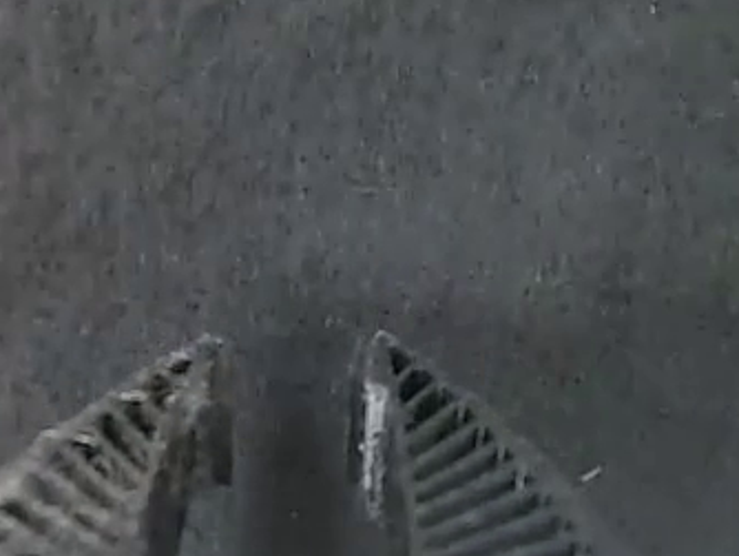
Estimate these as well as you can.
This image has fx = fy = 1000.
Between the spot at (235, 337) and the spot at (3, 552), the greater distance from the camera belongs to the spot at (235, 337).
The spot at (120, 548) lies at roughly 9.1 centimetres from the camera.
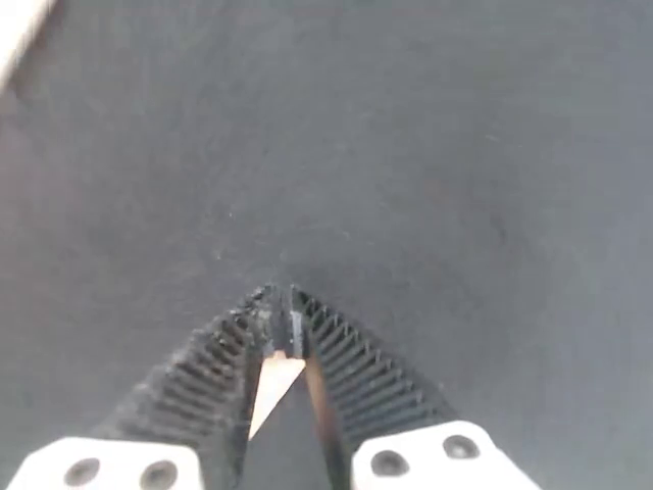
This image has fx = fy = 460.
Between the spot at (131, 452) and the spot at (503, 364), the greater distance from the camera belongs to the spot at (503, 364).
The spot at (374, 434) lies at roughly 8.1 centimetres from the camera.
